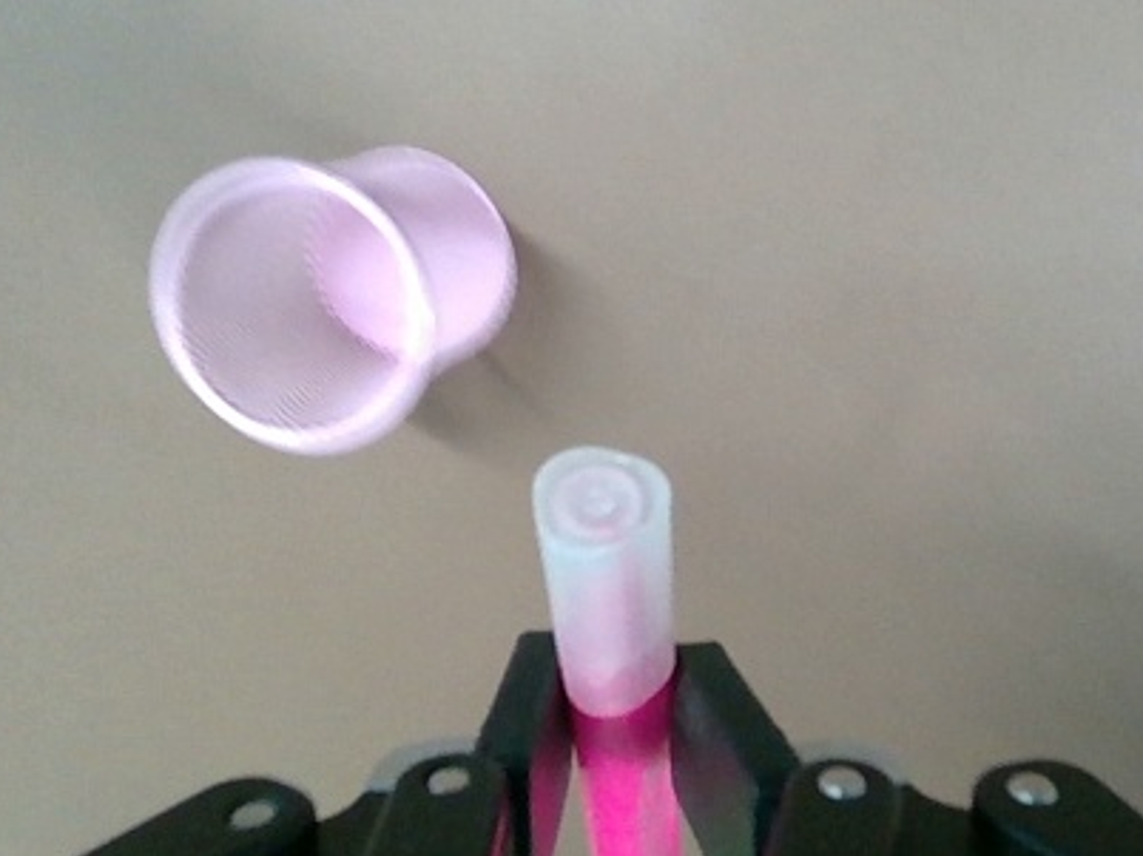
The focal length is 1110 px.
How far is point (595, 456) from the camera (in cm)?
12.4
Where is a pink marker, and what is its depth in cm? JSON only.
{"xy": [598, 499], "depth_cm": 12.1}
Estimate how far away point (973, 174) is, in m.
0.395
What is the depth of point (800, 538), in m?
0.436
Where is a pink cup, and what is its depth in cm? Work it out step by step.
Location: (314, 288)
Edge pixels: (155, 318), (512, 288)
Apparent size = sqrt((512 - 155)^2 + (318 - 288)^2) = 358 px
Physical size ≈ 12.4 cm
Depth = focal length * physical size / apparent size = 1110 * 12.4 / 358 = 38.4 cm
